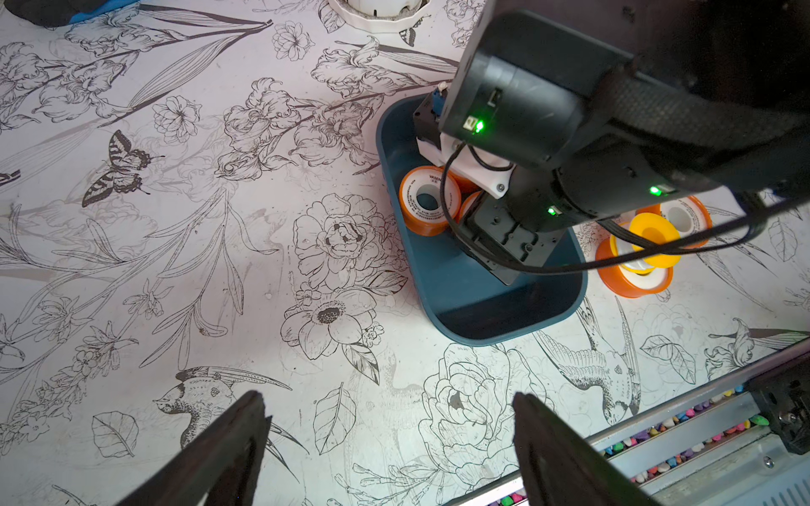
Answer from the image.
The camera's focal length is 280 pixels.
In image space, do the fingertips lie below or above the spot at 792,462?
Above
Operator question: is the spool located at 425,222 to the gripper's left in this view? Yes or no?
No
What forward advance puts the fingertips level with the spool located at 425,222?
22.4 cm
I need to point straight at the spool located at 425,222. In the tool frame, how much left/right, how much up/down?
Right by 3.7 cm; down by 2.8 cm
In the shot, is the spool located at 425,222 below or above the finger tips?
Above
